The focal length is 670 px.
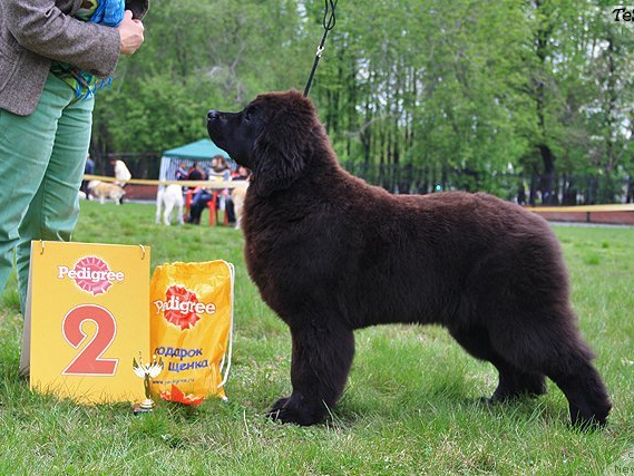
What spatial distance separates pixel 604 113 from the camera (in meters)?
31.2

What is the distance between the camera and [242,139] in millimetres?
3356

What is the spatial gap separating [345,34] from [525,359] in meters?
27.0

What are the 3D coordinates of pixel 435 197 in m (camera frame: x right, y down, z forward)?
(0.59, -0.20, 3.39)

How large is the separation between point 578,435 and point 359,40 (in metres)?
26.5

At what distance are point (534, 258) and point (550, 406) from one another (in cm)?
87

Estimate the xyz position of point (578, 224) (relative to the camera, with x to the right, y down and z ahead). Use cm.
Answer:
(979, -50, 2525)

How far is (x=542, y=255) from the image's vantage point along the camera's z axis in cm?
311

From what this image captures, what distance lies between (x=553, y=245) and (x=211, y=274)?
64.6 inches

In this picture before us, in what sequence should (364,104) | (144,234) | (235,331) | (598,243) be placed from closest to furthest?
(235,331), (144,234), (598,243), (364,104)

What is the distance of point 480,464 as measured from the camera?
2.58 meters

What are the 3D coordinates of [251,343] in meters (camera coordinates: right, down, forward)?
(-0.43, 0.69, 4.41)

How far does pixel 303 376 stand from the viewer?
311 cm

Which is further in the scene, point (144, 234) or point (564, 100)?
point (564, 100)

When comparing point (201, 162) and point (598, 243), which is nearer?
point (598, 243)

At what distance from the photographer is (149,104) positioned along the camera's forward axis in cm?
3319

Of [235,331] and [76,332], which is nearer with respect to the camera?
[76,332]

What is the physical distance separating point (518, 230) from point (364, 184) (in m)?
0.78

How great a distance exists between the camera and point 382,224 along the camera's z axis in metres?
3.19

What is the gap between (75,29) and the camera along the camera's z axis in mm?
2876

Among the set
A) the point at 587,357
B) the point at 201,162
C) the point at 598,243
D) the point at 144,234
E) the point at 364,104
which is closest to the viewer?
the point at 587,357

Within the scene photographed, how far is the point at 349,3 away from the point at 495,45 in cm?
625

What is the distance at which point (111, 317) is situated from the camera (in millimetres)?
3156
